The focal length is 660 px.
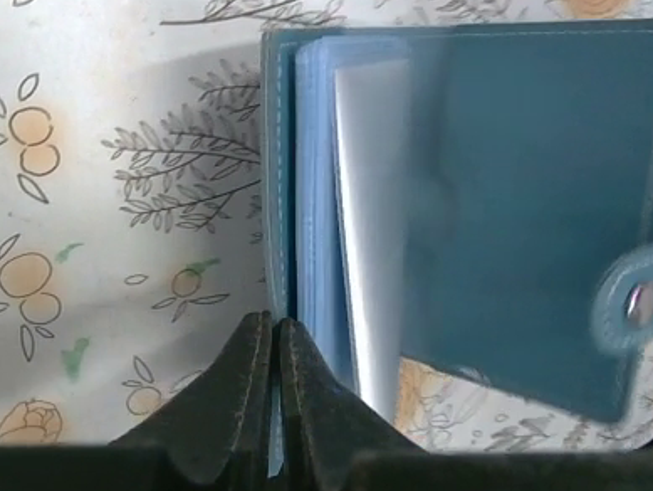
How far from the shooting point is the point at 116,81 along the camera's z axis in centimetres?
15.8

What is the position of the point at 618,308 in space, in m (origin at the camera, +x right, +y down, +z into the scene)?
(0.059, 0.013, 0.138)

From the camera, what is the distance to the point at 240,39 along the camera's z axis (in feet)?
0.565

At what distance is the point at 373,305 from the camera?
0.505ft

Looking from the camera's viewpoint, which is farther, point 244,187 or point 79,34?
point 244,187

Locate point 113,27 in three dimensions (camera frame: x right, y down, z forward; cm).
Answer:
(-5.1, -5.2, 15.5)

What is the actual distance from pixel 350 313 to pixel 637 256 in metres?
0.061

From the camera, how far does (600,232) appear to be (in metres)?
0.161

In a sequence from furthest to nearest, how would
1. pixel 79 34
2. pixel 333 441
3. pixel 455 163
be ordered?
pixel 455 163 > pixel 79 34 > pixel 333 441

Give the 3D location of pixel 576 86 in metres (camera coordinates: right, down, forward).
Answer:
(0.059, -0.037, 0.159)

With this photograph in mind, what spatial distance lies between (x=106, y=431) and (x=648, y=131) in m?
0.159

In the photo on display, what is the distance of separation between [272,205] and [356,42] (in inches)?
1.48

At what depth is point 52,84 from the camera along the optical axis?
151 mm

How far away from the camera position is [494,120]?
168 millimetres

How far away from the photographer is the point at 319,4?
0.182 meters

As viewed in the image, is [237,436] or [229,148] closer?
[237,436]

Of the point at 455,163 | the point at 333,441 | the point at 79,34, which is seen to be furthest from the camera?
the point at 455,163

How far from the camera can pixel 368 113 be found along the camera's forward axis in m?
0.140

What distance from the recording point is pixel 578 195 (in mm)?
163

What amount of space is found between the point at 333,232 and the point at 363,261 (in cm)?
1.0

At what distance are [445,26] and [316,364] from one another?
0.428ft

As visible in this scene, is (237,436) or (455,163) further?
(455,163)

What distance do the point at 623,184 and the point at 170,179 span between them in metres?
0.112
